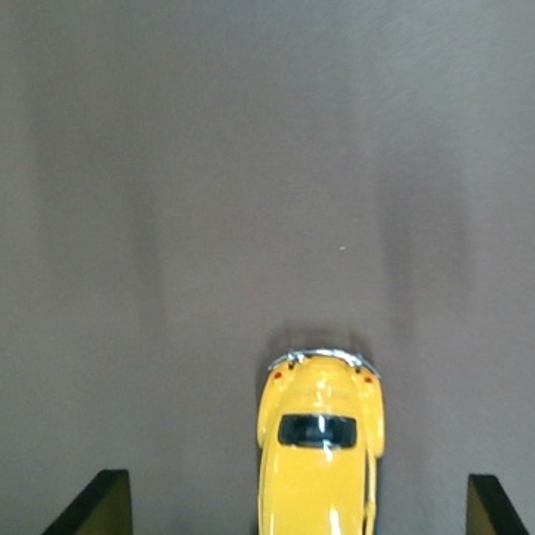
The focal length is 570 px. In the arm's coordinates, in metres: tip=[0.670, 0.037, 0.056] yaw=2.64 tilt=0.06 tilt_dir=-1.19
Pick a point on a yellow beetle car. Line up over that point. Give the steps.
Yellow beetle car: at (319, 500)
Spot straight below the gripper: (310, 459)
Offset right in the image: about 0.002 m
Offset up in the image: about -0.012 m
Image right, in the arm's axes = (cos(yaw), sin(yaw)) = (cos(2.64), sin(2.64)) = (-0.877, 0.481)
Image up, in the arm's axes = (-sin(yaw), cos(yaw)) = (-0.481, -0.877)
Move = offset right * image right + offset up * image up = 0.002 * (-0.877, 0.481) + (-0.012) * (-0.481, -0.877) = (0.004, 0.011) m
Goal = tip + move = (0.670, 0.037) + (0.004, 0.011) = (0.674, 0.048) m
Length of the move = sqrt(0.004^2 + 0.011^2) = 0.012 m
Already lined up (within 0.02 m)? 0.012 < 0.02, so yes
